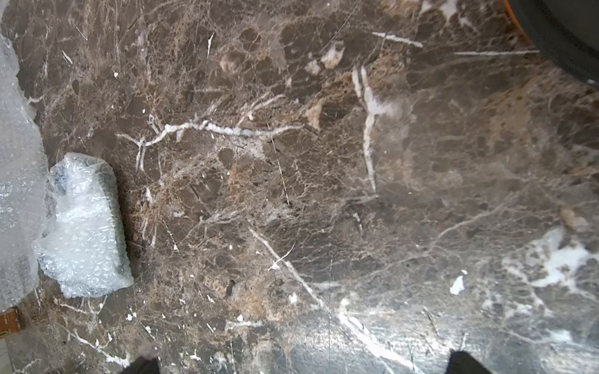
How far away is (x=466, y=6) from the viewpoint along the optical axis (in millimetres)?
154

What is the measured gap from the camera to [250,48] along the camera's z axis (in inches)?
8.79

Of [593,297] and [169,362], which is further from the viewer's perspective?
[169,362]

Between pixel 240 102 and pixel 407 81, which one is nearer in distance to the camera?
pixel 407 81

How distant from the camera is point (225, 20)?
0.23 m

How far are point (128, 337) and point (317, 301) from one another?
10.83 inches

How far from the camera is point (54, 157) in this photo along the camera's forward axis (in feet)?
1.32

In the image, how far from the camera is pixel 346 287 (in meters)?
0.20

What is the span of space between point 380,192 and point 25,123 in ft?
1.71

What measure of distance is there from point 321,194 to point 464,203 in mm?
86

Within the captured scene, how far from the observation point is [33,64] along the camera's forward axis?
0.41m

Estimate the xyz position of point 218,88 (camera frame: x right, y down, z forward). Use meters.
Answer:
(-0.064, -0.073, 0.242)

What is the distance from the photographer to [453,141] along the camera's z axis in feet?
0.53

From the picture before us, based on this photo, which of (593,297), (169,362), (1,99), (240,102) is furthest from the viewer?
(1,99)

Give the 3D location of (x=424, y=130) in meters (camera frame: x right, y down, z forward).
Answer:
(0.070, -0.029, 0.168)

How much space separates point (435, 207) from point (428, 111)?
0.164ft

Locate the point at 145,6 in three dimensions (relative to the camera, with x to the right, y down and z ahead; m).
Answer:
(-0.140, -0.152, 0.279)

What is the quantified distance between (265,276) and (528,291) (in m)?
0.17

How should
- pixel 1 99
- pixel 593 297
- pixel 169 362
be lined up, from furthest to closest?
pixel 1 99
pixel 169 362
pixel 593 297

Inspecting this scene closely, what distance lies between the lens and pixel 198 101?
0.26 m

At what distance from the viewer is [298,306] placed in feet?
0.72

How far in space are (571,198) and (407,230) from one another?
0.08 meters

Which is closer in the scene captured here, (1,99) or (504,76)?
(504,76)
